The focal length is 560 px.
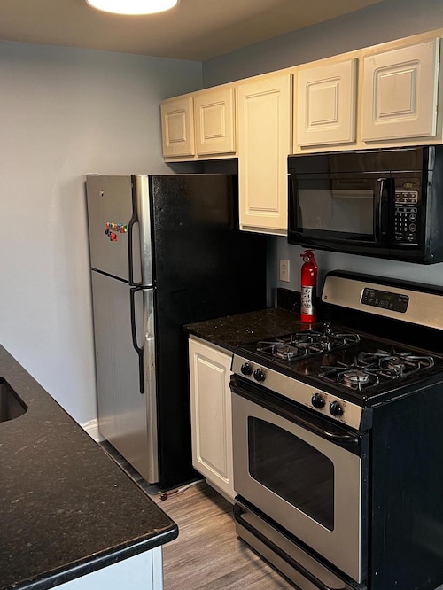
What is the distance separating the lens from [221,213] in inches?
116

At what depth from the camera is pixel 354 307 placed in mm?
2581

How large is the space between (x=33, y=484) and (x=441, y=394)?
4.84 feet

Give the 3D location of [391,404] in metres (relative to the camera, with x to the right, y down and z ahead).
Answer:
(0.58, 0.37, 1.95)

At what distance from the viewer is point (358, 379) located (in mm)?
1998

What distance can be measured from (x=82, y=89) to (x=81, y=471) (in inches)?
95.9

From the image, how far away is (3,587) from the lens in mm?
1033

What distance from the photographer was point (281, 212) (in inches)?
100

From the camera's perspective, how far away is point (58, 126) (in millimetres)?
3150

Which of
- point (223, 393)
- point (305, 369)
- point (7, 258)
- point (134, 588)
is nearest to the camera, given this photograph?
point (134, 588)

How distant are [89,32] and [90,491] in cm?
229

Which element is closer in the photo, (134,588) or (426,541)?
(134,588)

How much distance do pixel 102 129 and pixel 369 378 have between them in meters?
2.18

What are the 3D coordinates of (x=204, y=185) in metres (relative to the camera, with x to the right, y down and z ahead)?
(-0.09, -0.56, 2.86)

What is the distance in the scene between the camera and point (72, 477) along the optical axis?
139 centimetres

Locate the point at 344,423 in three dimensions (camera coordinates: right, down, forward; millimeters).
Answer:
(420, 439, 1948)

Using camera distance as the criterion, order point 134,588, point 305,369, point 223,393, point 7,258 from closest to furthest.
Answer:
1. point 134,588
2. point 305,369
3. point 223,393
4. point 7,258

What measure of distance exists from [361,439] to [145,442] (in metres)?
1.42

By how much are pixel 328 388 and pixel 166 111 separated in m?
2.08

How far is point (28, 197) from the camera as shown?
123 inches

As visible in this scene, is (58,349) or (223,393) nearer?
(223,393)

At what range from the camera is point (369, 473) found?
1930 millimetres
